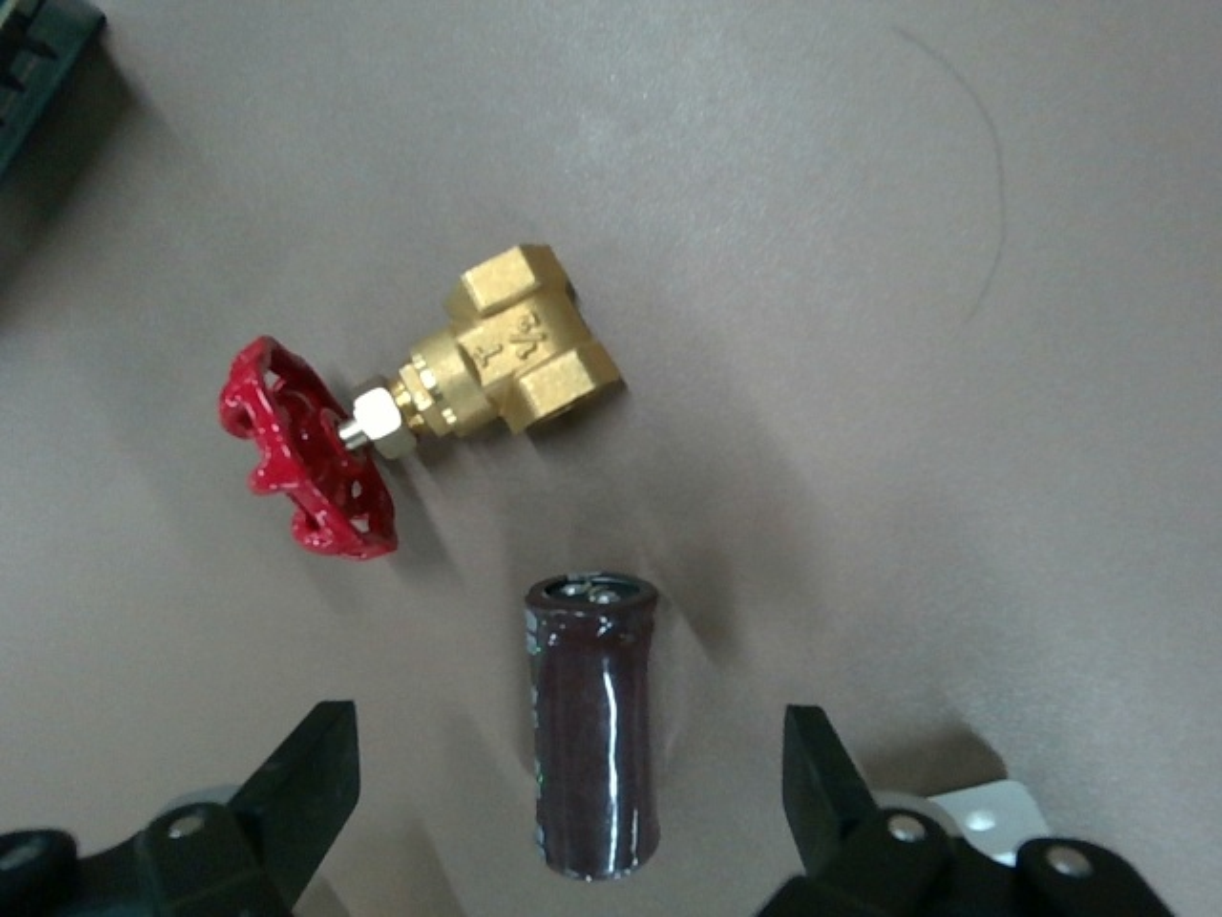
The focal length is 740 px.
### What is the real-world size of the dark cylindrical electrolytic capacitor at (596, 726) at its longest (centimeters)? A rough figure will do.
About 7 cm

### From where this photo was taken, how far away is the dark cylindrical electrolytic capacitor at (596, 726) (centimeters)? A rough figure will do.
About 16 cm

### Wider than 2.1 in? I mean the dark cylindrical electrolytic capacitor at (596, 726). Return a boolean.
False

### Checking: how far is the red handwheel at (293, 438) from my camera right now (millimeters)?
About 145 mm

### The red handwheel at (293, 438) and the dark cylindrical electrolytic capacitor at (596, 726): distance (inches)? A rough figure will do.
About 3 in

